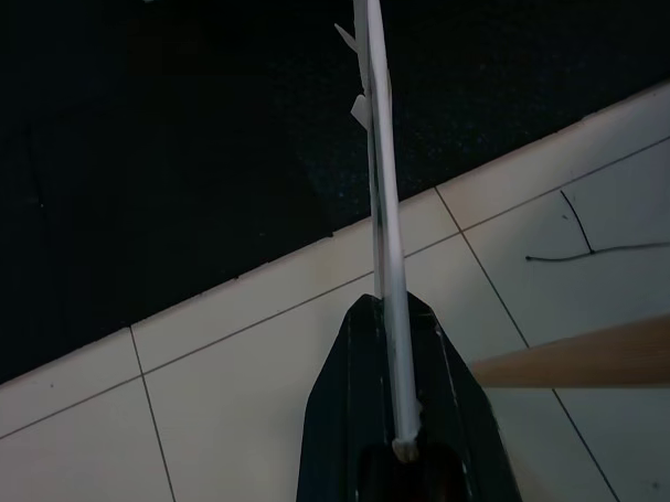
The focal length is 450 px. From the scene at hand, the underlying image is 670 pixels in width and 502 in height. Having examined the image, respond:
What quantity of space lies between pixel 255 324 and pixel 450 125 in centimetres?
49.1

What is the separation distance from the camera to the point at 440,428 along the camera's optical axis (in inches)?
2.66

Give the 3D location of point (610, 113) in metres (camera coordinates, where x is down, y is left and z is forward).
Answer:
(-0.254, -0.508, 0.815)

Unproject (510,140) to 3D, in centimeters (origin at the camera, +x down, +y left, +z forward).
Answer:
(-19.8, -31.5, 79.9)

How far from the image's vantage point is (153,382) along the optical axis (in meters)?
0.711

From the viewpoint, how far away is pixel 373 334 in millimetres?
82

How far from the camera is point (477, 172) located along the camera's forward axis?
0.785 m

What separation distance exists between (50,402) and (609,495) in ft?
2.730

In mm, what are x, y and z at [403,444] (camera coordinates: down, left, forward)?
(28, -10, 66)

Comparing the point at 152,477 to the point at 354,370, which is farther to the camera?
the point at 152,477

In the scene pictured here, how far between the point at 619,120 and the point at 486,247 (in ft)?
1.198

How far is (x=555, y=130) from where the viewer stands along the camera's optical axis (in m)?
0.808

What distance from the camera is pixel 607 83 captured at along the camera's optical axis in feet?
2.693

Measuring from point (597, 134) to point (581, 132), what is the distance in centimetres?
3.1

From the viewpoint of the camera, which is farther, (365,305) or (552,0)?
(552,0)

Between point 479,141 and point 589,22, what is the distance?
1.148 feet

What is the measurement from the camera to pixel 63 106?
90.0 centimetres

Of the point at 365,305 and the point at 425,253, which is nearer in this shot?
the point at 365,305

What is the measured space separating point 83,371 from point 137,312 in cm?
11.9

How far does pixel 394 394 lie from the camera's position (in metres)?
0.071

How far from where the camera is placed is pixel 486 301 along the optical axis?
0.719 m
